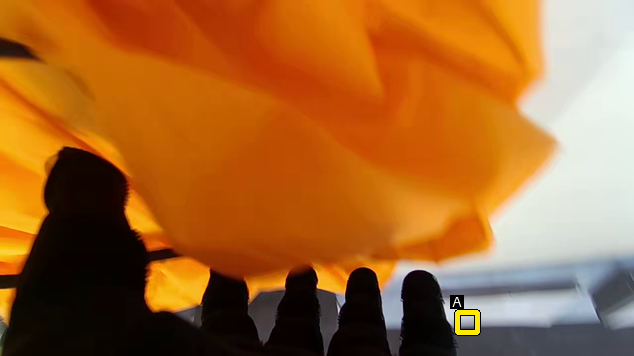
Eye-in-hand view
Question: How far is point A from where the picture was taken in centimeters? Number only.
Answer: 41.1

